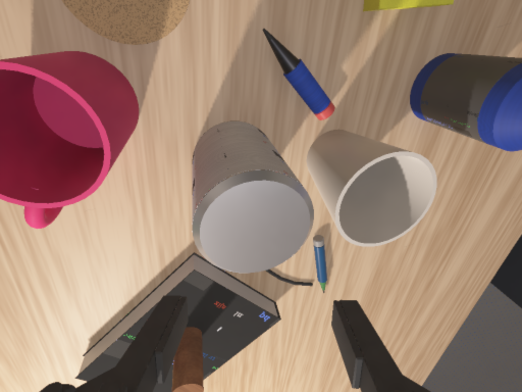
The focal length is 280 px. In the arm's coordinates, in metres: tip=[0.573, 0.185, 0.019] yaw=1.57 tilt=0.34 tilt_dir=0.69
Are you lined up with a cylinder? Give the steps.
Cylinder: at (189, 362)
Where the gripper would land: (241, 235)
Offset right in the image ≈ -0.049 m
Offset up in the image ≈ -0.184 m
Image right, in the arm's axes = (cos(yaw), sin(yaw)) = (cos(1.57), sin(1.57)) = (0.001, 1.000)
Image up, in the arm's axes = (-sin(yaw), cos(yaw)) = (-1.000, 0.001)
Move = offset right × image right + offset up × image up = -0.049 × (0.001, 1.000) + (-0.184) × (-1.000, 0.001) = (0.184, -0.049) m
Goal = tip + move = (0.573, 0.185) + (0.184, -0.049) = (0.757, 0.136) m
Length of the move = √(0.184² + (-0.049)²) = 0.190 m
Lined up (within 0.02 m)? 0.190 ≥ 0.02, so no
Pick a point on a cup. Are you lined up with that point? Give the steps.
Cup: at (375, 191)
Where the gripper would land: (241, 235)
Offset right in the image ≈ 0.132 m
Offset up in the image ≈ -0.018 m (as if seen from straight overhead; perspective puts the point's pixel above the landing spot)
Image right, in the arm's axes = (cos(yaw), sin(yaw)) = (cos(1.57), sin(1.57)) = (0.001, 1.000)
Image up, in the arm's axes = (-sin(yaw), cos(yaw)) = (-1.000, 0.001)
Move = offset right × image right + offset up × image up = 0.132 × (0.001, 1.000) + (-0.018) × (-1.000, 0.001) = (0.018, 0.132) m
Goal = tip + move = (0.573, 0.185) + (0.018, 0.132) = (0.591, 0.317) m
Length of the move = √(0.018² + 0.132²) = 0.133 m
Lined up (within 0.02 m)? 0.133 ≥ 0.02, so no
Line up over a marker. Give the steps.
Marker: at (302, 80)
Where the gripper would land: (241, 235)
Offset right in the image ≈ 0.063 m
Offset up in the image ≈ 0.073 m
Image right, in the arm's axes = (cos(yaw), sin(yaw)) = (cos(1.57), sin(1.57)) = (0.001, 1.000)
Image up, in the arm's axes = (-sin(yaw), cos(yaw)) = (-1.000, 0.001)
Move = offset right × image right + offset up × image up = 0.063 × (0.001, 1.000) + 0.073 × (-1.000, 0.001) = (-0.073, 0.063) m
Goal = tip + move = (0.573, 0.185) + (-0.073, 0.063) = (0.500, 0.248) m
Length of the move = √((-0.073)² + 0.063²) = 0.096 m
Lined up before the move (within 0.02 m)? 0.096 ≥ 0.02, so no
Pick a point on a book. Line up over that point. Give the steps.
Book: at (210, 311)
Where the gripper would land: (241, 235)
Offset right in the image ≈ -0.024 m
Offset up in the image ≈ -0.164 m
Image right, in the arm's axes = (cos(yaw), sin(yaw)) = (cos(1.57), sin(1.57)) = (0.001, 1.000)
Image up, in the arm's axes = (-sin(yaw), cos(yaw)) = (-1.000, 0.001)
Move = offset right × image right + offset up × image up = -0.024 × (0.001, 1.000) + (-0.164) × (-1.000, 0.001) = (0.164, -0.024) m
Goal = tip + move = (0.573, 0.185) + (0.164, -0.024) = (0.737, 0.161) m
Length of the move = √(0.164² + (-0.024)²) = 0.166 m
Lined up before the move (within 0.02 m)? 0.166 ≥ 0.02, so no
